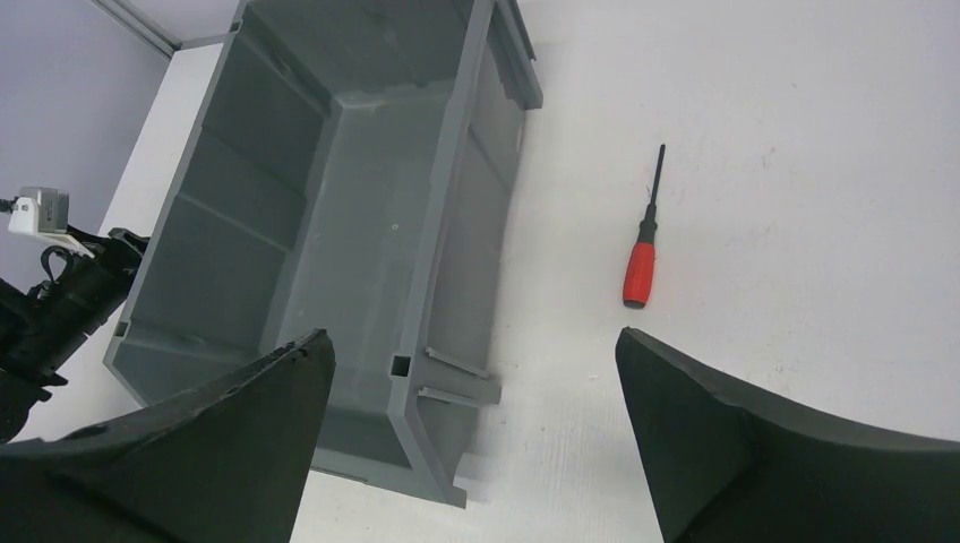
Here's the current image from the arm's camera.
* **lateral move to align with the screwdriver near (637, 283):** right by 0.135 metres
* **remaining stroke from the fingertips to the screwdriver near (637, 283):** 0.179 metres
